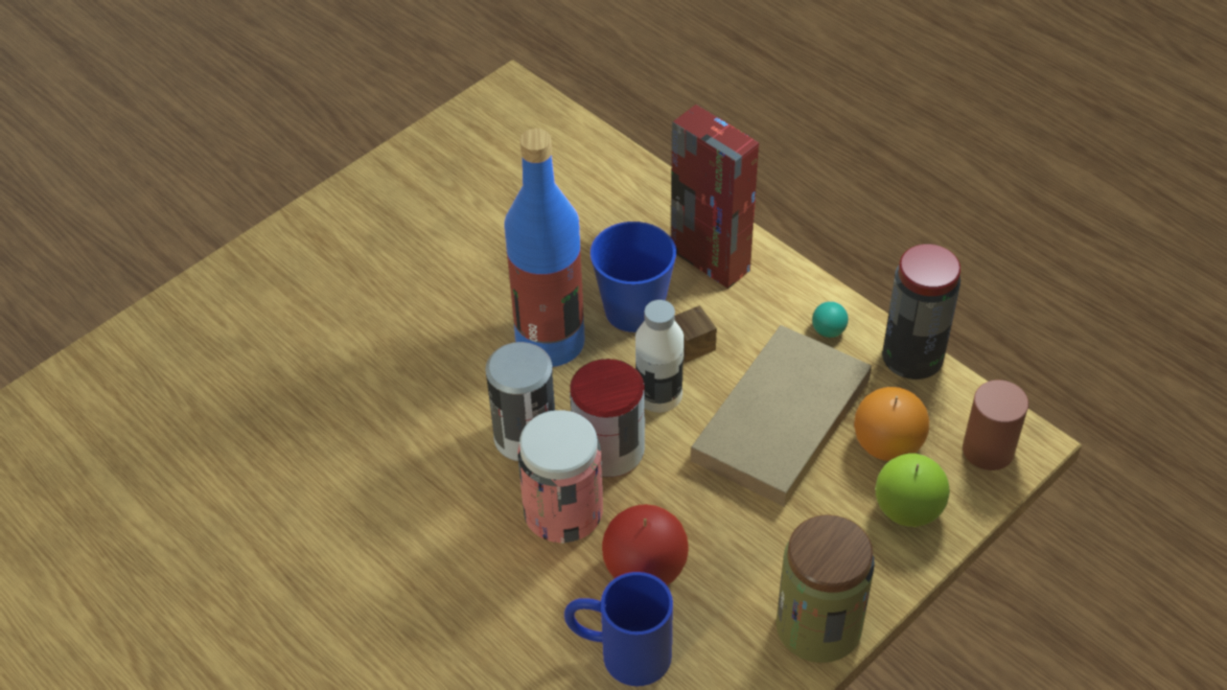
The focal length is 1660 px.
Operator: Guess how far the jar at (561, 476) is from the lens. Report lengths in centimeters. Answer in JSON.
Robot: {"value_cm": 157}
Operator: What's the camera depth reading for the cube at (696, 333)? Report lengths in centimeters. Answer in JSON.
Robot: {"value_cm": 178}
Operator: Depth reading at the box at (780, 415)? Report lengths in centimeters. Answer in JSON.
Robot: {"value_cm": 172}
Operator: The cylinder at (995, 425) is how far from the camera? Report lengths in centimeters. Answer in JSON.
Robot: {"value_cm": 165}
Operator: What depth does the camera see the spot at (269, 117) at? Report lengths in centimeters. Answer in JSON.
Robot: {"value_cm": 331}
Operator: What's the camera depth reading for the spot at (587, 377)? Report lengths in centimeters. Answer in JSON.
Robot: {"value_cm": 165}
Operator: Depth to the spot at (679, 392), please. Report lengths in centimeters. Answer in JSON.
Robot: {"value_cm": 175}
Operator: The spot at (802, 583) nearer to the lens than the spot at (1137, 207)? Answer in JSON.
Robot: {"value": true}
